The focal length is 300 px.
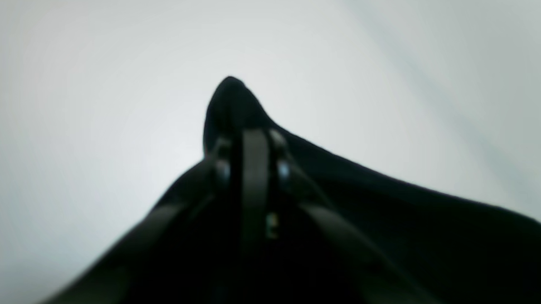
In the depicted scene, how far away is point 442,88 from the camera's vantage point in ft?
0.67

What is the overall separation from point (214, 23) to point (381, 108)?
11.7 cm

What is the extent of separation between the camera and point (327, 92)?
0.19m

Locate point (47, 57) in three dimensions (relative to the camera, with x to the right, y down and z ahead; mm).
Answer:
(-129, -55, 166)

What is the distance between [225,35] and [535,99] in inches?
7.85

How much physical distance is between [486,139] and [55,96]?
0.26m

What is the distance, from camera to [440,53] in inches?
8.20

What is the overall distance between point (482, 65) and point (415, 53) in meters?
0.04

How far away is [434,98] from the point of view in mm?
203

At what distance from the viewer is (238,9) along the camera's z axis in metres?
0.20

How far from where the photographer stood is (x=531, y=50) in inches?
8.39

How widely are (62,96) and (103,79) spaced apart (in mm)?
24

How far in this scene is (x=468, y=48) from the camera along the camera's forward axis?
21.0 centimetres

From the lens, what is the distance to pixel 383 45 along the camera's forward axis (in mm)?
206

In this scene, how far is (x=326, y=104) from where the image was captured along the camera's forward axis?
0.631 ft

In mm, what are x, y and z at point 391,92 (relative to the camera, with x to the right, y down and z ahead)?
(75, -37, 201)

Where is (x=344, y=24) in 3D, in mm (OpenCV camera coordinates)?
(47, -83, 208)

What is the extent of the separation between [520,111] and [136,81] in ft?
0.78
